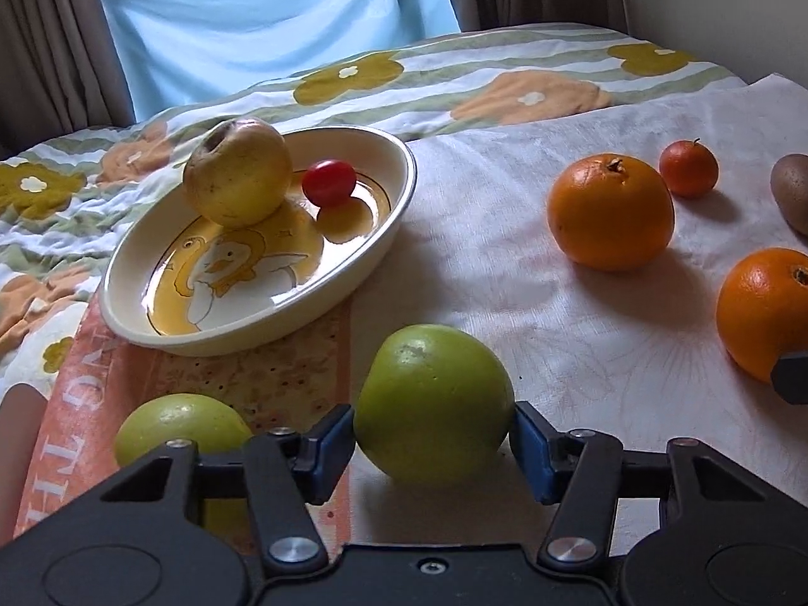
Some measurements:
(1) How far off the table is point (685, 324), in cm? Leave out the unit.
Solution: 0.0
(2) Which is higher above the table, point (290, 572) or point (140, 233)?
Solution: point (290, 572)
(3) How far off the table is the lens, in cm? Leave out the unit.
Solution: 15.6
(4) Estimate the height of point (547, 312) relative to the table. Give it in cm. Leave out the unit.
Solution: 0.0
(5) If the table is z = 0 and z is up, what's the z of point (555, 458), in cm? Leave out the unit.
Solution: 5.1
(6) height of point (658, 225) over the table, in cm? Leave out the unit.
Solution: 2.6
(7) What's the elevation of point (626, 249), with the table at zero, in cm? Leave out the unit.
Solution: 2.0
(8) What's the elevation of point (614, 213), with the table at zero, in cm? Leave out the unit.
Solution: 3.5
